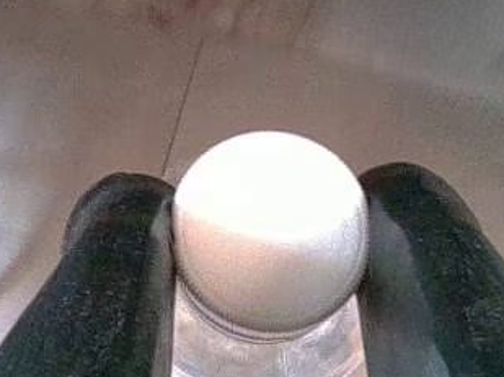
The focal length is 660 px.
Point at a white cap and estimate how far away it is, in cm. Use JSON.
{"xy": [269, 206], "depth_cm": 8.6}
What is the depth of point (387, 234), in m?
0.081
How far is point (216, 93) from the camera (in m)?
0.910
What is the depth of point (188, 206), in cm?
8.8
